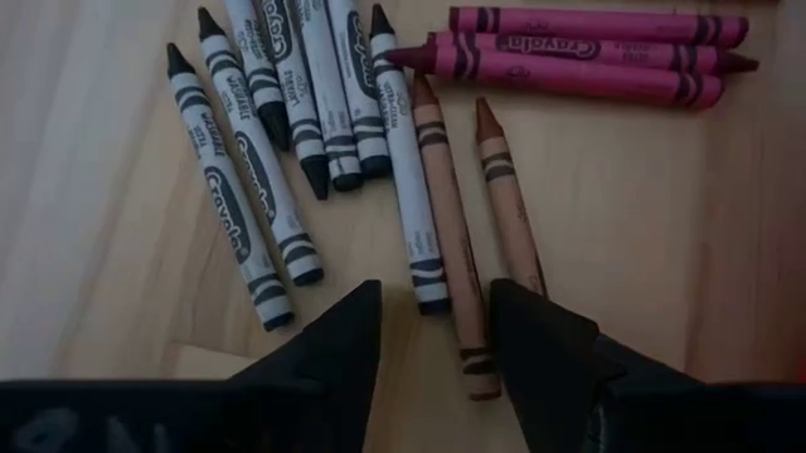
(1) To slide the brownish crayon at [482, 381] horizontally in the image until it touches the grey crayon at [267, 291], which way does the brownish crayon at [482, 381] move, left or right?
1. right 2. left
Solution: 2. left
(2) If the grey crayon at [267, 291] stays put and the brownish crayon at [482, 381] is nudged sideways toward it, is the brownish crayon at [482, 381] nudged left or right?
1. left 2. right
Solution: 1. left
